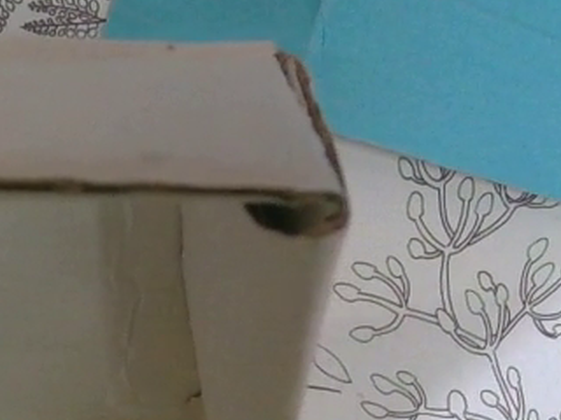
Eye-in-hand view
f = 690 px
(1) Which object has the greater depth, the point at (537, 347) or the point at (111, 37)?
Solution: point at (537, 347)
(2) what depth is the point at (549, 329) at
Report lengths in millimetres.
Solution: 147
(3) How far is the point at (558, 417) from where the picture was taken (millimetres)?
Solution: 149
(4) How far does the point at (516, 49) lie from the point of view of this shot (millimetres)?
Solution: 124
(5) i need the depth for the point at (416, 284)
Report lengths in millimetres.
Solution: 138
